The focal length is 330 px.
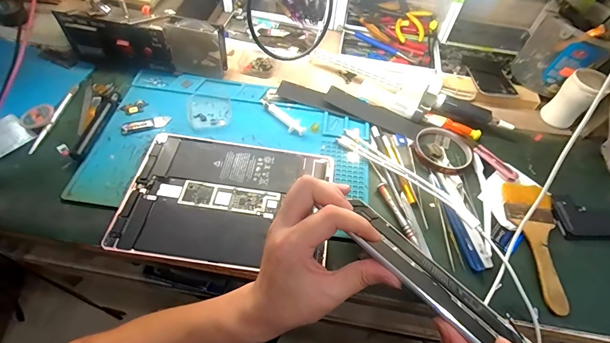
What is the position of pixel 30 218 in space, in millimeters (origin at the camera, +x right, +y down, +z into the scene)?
(-322, 55, 385)

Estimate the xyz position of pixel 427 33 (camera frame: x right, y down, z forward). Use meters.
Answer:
(0.235, -0.264, 0.625)

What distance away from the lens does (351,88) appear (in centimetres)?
55.5

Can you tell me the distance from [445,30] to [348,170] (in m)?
0.361

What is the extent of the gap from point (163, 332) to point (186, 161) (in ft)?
0.689

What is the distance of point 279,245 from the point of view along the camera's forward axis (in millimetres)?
245

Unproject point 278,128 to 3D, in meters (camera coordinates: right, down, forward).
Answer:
(-0.039, -0.064, 0.487)

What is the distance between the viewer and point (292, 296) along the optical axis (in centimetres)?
24.9

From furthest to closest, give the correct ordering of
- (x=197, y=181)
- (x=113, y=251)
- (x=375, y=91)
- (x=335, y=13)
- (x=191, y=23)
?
1. (x=335, y=13)
2. (x=375, y=91)
3. (x=191, y=23)
4. (x=197, y=181)
5. (x=113, y=251)

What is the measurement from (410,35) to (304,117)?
290mm

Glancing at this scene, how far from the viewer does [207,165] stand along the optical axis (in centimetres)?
43.4

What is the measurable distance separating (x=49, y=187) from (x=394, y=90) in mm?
496

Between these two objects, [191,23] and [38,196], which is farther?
[191,23]

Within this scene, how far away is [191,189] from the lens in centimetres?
41.4

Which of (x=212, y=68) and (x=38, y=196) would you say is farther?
(x=212, y=68)

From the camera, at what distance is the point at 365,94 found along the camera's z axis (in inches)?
21.22

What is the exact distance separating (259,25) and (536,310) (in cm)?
60.5

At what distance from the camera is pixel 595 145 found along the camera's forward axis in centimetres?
49.9

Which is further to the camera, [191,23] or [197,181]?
[191,23]

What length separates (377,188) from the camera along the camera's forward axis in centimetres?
43.6

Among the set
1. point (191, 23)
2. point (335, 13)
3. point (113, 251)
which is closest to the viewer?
point (113, 251)

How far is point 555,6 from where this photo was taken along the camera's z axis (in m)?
0.500

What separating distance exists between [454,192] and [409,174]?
0.207 ft
